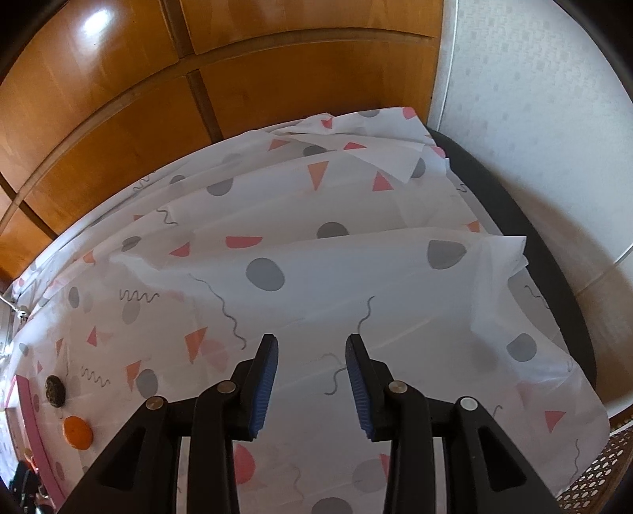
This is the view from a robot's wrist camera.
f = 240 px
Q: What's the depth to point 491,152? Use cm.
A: Around 27.1 centimeters.
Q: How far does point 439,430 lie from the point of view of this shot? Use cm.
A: Point 439,430 sits about 6.0 centimeters away.
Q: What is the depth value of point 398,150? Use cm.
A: Somewhere near 24.3 centimeters.
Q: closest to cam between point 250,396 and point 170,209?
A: That would be point 250,396.
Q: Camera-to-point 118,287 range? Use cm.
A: I'd estimate 22.6 centimeters.
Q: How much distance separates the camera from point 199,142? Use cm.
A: Roughly 28.7 centimeters.
